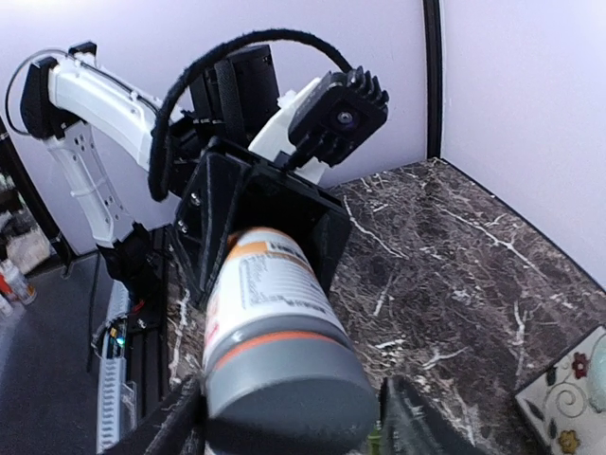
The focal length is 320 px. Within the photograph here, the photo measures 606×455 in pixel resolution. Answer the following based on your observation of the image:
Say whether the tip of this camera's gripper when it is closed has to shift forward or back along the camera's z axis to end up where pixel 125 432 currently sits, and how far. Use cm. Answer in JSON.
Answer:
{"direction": "back", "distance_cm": 3.6}

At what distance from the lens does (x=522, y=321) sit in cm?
38.7

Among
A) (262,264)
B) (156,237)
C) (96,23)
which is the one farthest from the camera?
(156,237)

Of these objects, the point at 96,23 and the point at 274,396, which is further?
the point at 96,23

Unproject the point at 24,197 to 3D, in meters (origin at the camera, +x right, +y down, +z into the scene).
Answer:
(-0.621, -0.071, 0.566)

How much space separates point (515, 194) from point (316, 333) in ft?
2.241

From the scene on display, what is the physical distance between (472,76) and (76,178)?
0.787 m

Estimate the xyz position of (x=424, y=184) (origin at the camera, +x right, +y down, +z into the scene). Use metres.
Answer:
(0.300, -0.101, 0.702)

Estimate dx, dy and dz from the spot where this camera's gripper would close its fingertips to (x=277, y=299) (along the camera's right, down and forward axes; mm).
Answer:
(-6, -29, 9)

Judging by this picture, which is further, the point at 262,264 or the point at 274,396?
the point at 262,264

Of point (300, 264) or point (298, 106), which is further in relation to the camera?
point (298, 106)

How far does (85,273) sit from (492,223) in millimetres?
892

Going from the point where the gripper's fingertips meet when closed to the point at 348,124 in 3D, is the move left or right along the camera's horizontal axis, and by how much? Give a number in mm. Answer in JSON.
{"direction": "right", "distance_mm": 28}

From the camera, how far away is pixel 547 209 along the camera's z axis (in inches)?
19.72

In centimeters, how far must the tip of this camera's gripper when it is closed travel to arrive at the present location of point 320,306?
3.0

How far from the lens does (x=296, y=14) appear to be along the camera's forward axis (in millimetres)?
565

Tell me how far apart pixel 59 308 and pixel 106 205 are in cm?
33.8

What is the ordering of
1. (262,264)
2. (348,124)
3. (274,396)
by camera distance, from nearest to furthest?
(274,396)
(262,264)
(348,124)

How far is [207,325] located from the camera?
115mm

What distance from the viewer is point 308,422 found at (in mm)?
78

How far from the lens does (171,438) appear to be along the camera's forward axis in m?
0.066

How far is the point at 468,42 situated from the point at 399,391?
75.1 cm

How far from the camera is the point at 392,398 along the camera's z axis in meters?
0.085

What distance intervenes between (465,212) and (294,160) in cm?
53.6

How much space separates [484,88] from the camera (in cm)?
57.4

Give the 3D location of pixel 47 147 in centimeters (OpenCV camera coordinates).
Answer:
(-33.7, -11.1, 34.7)

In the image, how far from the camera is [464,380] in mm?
347
